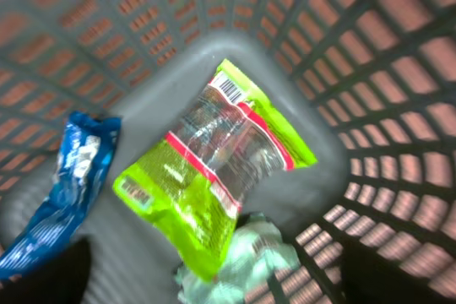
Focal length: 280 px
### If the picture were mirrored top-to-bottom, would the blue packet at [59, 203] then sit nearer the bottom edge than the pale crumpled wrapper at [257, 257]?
yes

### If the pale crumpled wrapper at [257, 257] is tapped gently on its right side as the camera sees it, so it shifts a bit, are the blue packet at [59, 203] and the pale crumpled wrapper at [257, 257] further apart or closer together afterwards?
closer together

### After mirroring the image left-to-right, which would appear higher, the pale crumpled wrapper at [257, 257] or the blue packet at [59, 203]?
the blue packet

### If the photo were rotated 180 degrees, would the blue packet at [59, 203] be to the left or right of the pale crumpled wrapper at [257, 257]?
right

